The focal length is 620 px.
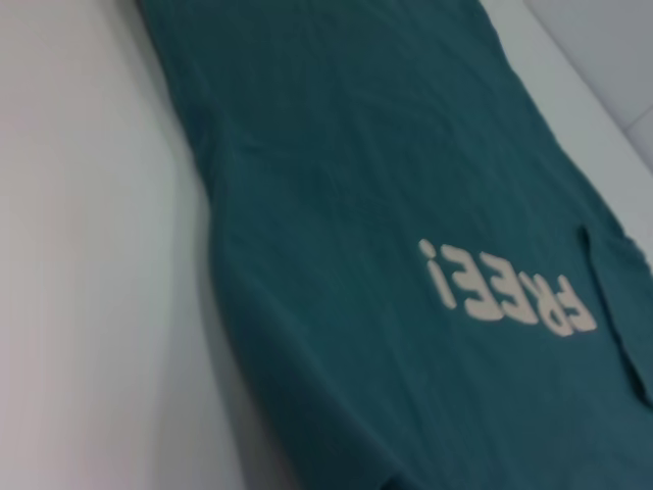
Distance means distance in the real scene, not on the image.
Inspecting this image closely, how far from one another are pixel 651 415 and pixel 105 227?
0.375 meters

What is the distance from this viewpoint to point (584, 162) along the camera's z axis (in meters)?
0.735

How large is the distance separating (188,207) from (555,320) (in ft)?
0.888

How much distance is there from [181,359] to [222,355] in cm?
1.9

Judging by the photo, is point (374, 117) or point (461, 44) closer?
point (374, 117)

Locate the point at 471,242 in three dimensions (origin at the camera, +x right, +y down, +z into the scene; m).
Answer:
(0.103, -0.004, 0.423)

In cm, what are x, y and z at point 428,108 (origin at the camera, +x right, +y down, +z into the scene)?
(9.2, -11.9, 53.0)

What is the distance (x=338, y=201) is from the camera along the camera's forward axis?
352 mm

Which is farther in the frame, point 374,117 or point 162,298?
point 374,117

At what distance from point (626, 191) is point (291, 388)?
2.222 ft

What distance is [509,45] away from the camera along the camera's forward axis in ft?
2.871

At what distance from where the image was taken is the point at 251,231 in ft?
0.942

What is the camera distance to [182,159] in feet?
0.983

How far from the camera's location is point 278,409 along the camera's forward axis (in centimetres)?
23.6

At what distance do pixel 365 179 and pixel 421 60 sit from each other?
258 mm

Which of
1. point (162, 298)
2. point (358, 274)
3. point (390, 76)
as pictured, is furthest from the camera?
point (390, 76)

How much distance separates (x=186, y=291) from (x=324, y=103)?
21.1 centimetres

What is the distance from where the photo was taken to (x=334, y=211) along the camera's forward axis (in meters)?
0.343

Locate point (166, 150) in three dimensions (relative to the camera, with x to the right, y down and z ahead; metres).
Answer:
(-0.073, -0.047, 0.297)

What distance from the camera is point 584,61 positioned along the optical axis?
1.059 metres

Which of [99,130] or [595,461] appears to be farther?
[595,461]

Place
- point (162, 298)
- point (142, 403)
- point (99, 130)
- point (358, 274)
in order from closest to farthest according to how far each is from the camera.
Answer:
1. point (142, 403)
2. point (162, 298)
3. point (99, 130)
4. point (358, 274)

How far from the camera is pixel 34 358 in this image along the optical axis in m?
0.198
